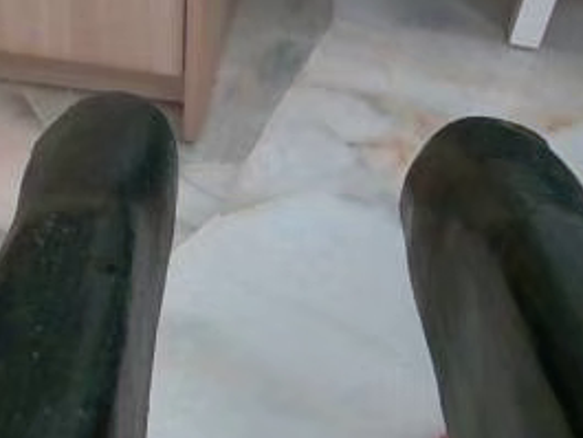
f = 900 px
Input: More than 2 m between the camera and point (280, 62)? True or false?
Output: False.
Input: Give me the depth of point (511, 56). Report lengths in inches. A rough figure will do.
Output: Around 45 in.
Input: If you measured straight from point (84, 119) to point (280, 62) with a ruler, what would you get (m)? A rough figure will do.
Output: Roughly 0.99 m in a straight line.
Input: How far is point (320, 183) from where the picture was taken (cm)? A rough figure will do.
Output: 94 cm, roughly.
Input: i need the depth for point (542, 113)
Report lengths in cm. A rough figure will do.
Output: I'd say 106 cm.
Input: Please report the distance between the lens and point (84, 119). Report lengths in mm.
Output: Its depth is about 103 mm.
